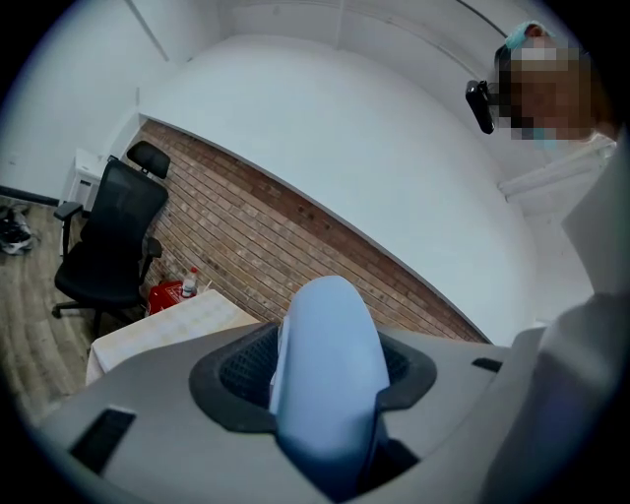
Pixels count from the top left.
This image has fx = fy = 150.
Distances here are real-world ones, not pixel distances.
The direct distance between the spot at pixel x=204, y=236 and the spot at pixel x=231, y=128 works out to 76.2 cm.
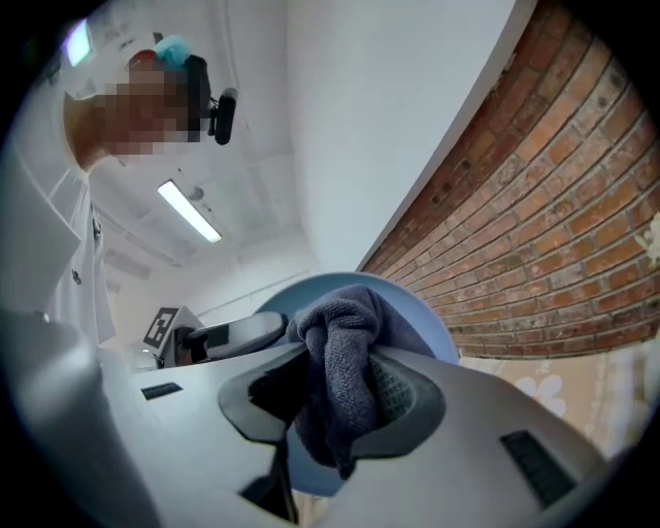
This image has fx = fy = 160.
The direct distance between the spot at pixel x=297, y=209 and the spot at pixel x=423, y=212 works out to 279.7 cm.
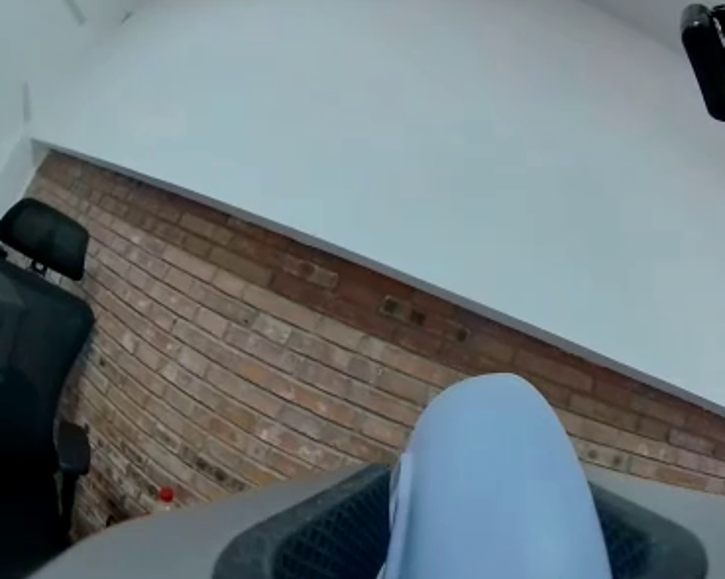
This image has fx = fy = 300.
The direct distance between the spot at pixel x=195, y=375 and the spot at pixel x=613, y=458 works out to 120.4 cm.
